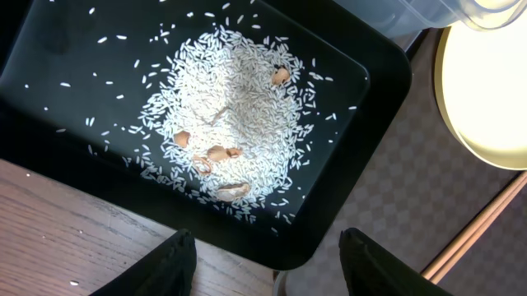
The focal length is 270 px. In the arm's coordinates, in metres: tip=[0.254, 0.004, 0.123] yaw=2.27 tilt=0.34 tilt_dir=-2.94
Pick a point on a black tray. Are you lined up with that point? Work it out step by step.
Black tray: at (52, 54)
Where the gripper would land: (238, 165)
Offset right in the picture ≈ -0.132 m
Offset up in the picture ≈ 0.082 m
Picture right, in the arm's axes = (cos(yaw), sin(yaw)) = (cos(2.27), sin(2.27)) = (-0.644, 0.765)
Picture up, in the arm's axes = (-sin(yaw), cos(yaw)) = (-0.765, -0.644)
Move = offset right × picture right + offset up × picture up = -0.132 × (-0.644, 0.765) + 0.082 × (-0.765, -0.644) = (0.022, -0.154) m
Target = tip + move = (0.254, 0.004) + (0.022, -0.154) = (0.276, -0.150) m
Length of the move = √(0.022² + (-0.154)²) = 0.156 m
Lined up (within 0.02 m)? 0.156 ≥ 0.02, so no
